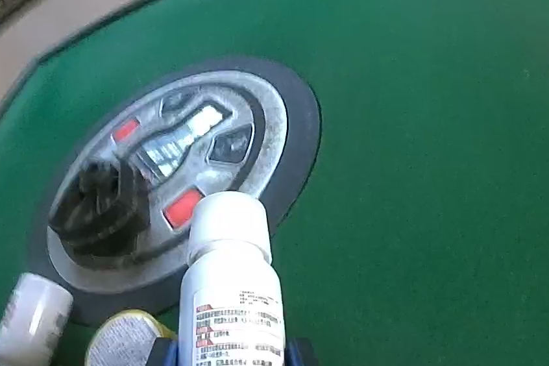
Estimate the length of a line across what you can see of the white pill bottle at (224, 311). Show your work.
Actual size ~ 3.1 cm
Edges: (180, 311), (282, 311)
Size in the image = 282 - 180 = 102 px
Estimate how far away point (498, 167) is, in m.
0.153
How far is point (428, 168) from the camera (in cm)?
17.1
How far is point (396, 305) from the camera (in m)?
0.145
